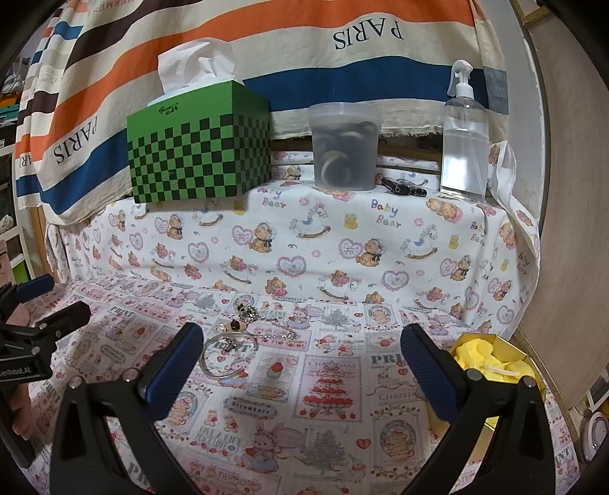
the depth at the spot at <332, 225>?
262 millimeters
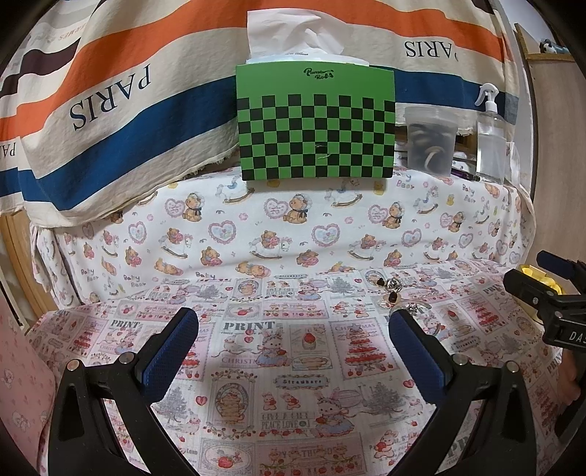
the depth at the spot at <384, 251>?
305 millimeters
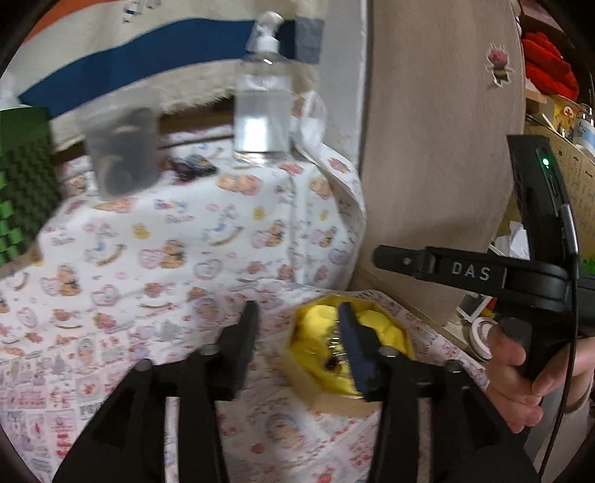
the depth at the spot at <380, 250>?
175 millimeters
